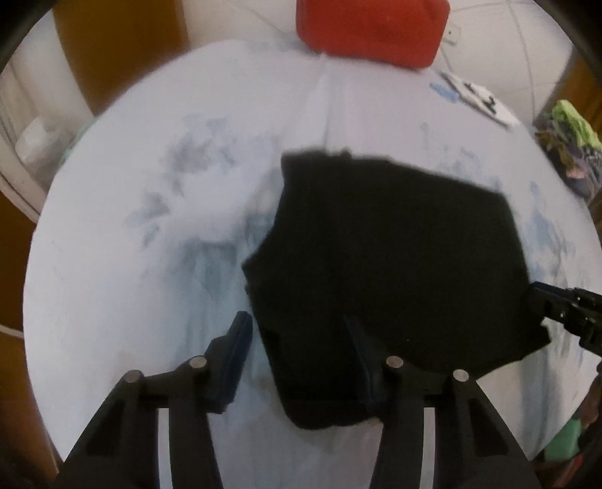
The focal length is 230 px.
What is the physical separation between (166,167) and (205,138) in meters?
0.05

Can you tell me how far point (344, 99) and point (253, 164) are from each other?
17.5 cm

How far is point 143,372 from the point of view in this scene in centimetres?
12.8

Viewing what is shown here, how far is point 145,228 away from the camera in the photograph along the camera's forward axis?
17.3cm

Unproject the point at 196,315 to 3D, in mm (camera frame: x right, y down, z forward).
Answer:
(-71, 42, 148)

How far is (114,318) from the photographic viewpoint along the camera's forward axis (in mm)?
142

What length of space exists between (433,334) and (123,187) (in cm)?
30.6

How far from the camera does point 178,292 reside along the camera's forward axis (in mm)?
154

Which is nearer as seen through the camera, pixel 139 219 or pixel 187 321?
pixel 187 321

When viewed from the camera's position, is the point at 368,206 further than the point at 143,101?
No

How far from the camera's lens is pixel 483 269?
0.14m

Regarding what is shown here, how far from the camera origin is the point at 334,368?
0.11 m

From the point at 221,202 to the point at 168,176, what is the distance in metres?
0.07

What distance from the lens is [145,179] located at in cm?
19.5

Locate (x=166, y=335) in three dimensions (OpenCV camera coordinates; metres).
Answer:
(-0.095, 0.057, 0.141)

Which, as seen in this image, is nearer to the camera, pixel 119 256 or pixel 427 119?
pixel 119 256

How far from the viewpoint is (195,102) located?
0.829 feet

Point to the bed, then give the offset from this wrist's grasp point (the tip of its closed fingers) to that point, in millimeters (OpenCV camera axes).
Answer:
(113, 263), offset (-164, -28, 29)
